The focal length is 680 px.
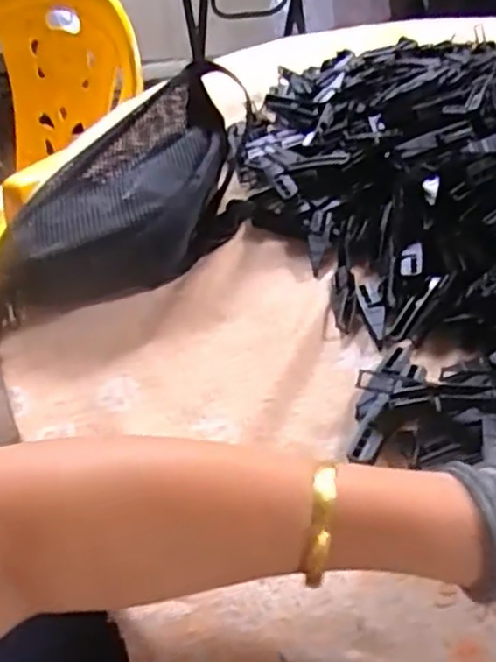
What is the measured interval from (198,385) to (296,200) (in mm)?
209

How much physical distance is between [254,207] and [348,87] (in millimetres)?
206

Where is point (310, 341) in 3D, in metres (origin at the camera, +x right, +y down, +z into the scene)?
(0.045, 0.006, 0.480)

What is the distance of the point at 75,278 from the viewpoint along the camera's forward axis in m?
0.51

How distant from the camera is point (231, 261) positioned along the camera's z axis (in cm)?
56.2

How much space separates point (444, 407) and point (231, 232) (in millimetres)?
255

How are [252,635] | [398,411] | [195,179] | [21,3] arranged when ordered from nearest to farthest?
1. [252,635]
2. [398,411]
3. [195,179]
4. [21,3]

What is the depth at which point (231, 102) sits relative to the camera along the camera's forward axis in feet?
2.55

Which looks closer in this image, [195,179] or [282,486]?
[282,486]

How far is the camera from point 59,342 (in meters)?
0.50

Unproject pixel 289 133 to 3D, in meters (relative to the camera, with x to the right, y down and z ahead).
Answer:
(0.044, -0.206, 0.696)

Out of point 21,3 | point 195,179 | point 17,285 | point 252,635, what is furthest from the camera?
point 21,3

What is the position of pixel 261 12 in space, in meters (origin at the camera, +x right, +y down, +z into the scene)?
(0.054, -1.105, 2.313)

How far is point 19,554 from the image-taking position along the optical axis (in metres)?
0.28

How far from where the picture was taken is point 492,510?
0.28 metres

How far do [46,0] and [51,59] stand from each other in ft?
0.36

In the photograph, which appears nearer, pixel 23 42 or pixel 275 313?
pixel 275 313

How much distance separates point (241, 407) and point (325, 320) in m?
0.10

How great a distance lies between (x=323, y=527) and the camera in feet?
0.95

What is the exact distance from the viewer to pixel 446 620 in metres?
0.34

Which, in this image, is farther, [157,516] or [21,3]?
[21,3]

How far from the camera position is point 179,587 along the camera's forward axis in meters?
0.30

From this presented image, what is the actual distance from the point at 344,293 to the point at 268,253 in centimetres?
9.6
